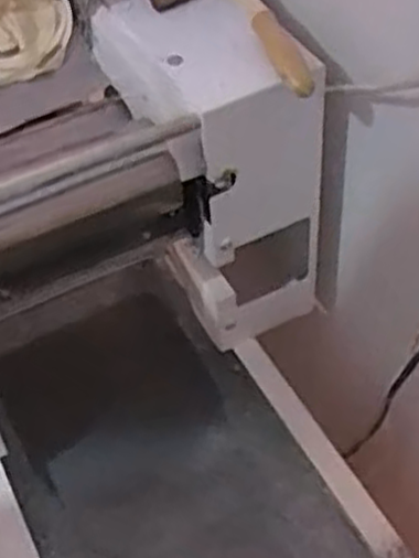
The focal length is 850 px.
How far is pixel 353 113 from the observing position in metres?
0.811

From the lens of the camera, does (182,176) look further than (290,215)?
No

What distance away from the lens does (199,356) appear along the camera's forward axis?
1.098m

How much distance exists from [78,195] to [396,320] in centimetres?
37.0

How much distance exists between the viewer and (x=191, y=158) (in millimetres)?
784

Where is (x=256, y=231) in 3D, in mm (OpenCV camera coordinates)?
(49, -51, 900)

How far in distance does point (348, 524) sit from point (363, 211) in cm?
33.2

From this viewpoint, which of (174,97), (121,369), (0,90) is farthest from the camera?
(121,369)

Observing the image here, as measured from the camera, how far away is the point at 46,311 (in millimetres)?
1045

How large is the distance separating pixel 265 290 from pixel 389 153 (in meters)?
0.222

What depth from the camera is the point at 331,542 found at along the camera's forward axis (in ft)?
2.999

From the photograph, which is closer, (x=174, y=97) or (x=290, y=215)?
(x=174, y=97)

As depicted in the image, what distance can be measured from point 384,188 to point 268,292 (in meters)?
0.186

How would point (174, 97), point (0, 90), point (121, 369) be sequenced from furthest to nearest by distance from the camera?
point (121, 369)
point (0, 90)
point (174, 97)

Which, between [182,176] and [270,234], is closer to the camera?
[182,176]

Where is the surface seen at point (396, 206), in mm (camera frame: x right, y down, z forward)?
(186, -72, 852)

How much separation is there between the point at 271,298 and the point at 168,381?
0.633ft

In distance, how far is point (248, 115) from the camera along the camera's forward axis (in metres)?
0.764

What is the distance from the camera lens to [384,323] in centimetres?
94.5

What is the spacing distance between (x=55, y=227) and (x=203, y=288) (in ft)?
0.728

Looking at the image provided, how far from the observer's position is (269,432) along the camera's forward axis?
1.030 m

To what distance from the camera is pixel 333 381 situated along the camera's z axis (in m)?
1.046

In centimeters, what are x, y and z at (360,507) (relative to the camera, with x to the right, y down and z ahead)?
(15.4, 23.4, 88.5)
